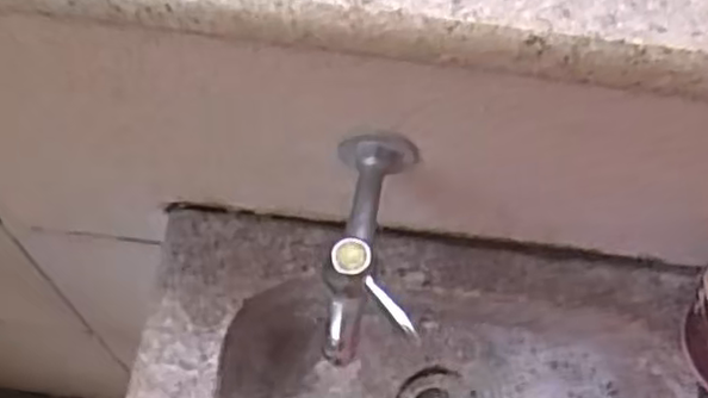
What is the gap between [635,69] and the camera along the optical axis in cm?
39.1

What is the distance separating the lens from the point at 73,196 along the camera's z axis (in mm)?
650

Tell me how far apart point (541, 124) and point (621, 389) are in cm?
27.2

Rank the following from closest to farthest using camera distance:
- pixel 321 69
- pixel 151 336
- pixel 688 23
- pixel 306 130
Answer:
1. pixel 688 23
2. pixel 321 69
3. pixel 306 130
4. pixel 151 336

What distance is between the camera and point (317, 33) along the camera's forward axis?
15.58 inches

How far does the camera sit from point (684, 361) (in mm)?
570

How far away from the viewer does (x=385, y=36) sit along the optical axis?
0.39 meters

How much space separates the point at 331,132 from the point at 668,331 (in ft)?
0.92

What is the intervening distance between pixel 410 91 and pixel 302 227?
189mm

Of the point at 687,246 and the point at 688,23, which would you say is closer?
the point at 688,23

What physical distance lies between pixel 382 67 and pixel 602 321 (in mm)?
285

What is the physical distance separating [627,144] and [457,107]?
0.340 feet

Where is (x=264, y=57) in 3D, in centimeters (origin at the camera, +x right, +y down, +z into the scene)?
(-4.8, -7.6, 45.3)

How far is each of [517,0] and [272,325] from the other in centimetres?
34.1

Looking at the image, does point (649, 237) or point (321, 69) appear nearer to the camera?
point (321, 69)

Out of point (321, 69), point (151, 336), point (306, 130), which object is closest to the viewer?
point (321, 69)

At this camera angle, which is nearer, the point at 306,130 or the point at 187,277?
the point at 306,130

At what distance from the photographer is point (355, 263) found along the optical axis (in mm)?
423

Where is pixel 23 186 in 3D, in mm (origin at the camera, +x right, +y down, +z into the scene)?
(-255, -9, 642)

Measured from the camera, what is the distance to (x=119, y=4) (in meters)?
0.40

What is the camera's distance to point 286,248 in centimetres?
60.6

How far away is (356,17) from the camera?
39.1cm

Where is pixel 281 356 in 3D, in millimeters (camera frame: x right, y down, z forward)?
(-57, 125, 649)
